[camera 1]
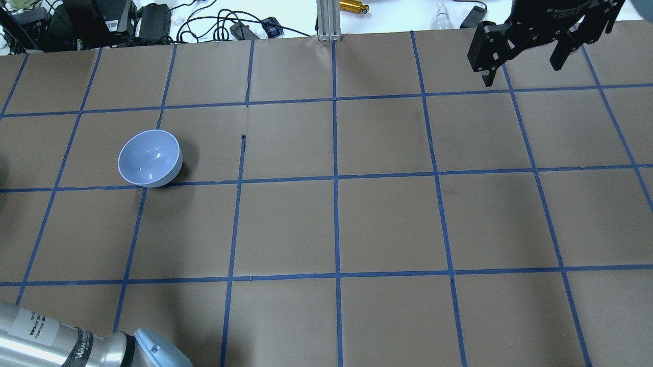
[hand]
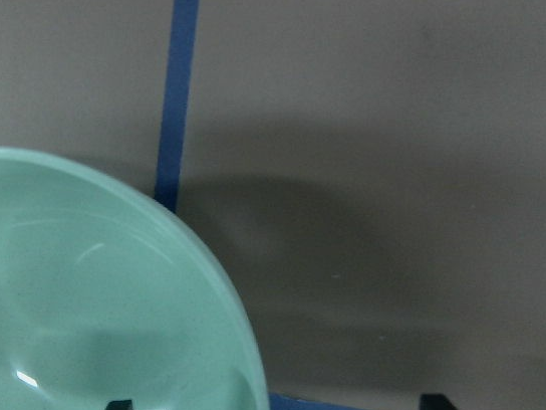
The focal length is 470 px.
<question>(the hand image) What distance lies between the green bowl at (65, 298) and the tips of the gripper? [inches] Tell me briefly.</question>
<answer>3.6in, roughly.</answer>
